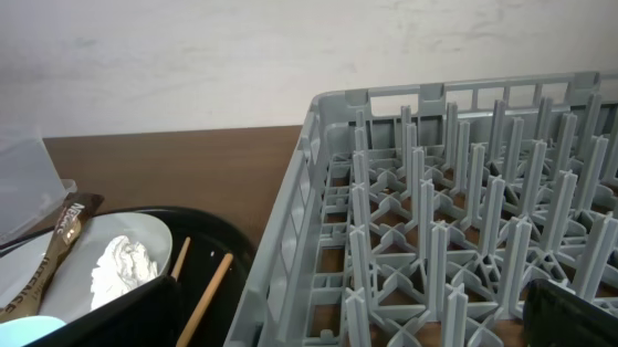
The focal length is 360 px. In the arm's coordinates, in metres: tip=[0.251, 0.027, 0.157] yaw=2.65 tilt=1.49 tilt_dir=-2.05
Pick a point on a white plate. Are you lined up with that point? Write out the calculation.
White plate: pixel (67, 298)
Going straight down, the gripper lands: below the picture
Error right in the picture ≈ -0.281 m
Error up in the picture ≈ 0.157 m
Picture right, in the arm's axes = (cos(yaw), sin(yaw)) = (cos(2.65), sin(2.65)) = (-0.882, 0.472)
Picture up, in the arm's axes = (-sin(yaw), cos(yaw)) = (-0.472, -0.882)
Move = error right × picture right + error up × picture up = -0.281 × (-0.882, 0.472) + 0.157 × (-0.472, -0.882) = (0.174, -0.271) m
Goal = tip + move = (0.251, 0.027) + (0.174, -0.271) = (0.425, -0.244) m
Distance to move = √(0.174² + (-0.271)²) = 0.322 m
Lined up (within 0.02 m)? 0.322 ≥ 0.02, so no
